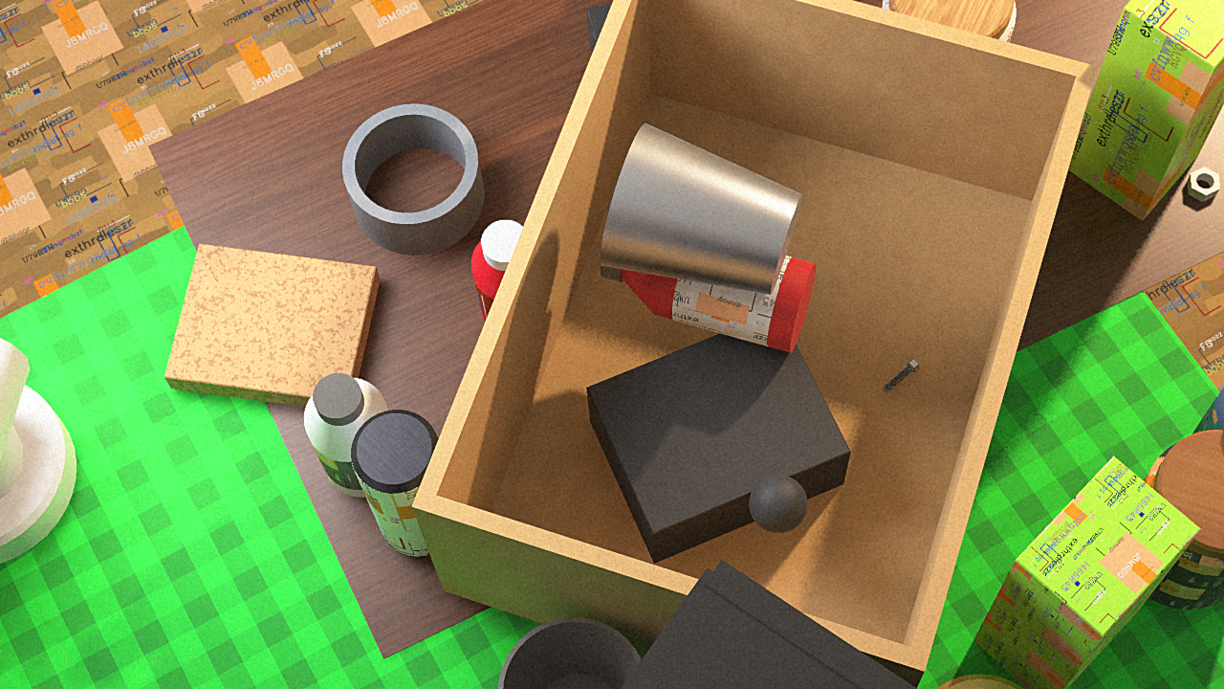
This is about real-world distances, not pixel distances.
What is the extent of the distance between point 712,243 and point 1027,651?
1.019 ft

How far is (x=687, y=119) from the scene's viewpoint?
1.418m

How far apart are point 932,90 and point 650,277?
0.746 feet

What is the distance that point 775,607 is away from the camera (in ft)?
3.068

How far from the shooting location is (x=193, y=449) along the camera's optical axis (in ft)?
4.379

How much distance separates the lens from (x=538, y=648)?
1214 mm

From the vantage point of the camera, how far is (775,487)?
3.986 feet

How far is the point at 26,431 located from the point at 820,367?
525mm

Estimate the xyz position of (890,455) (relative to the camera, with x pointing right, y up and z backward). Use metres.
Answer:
(0.183, -0.073, -1.314)

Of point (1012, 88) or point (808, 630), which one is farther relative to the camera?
point (1012, 88)

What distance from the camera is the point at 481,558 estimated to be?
1.184m

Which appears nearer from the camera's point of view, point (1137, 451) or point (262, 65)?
point (1137, 451)

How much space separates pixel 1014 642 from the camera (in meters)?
1.210

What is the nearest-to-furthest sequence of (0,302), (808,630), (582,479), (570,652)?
(808,630), (570,652), (582,479), (0,302)

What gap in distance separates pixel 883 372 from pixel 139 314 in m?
0.510

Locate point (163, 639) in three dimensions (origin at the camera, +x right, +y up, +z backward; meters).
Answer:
(-0.288, -0.189, -1.283)

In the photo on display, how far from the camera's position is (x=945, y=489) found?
1303 mm
